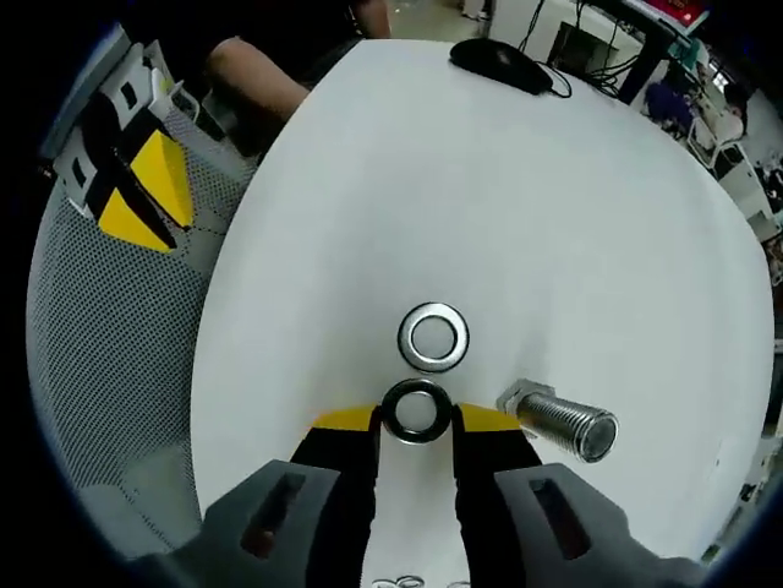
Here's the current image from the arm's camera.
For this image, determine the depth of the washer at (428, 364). approx. 12.8 cm
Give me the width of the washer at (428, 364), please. approx. 3.6 cm
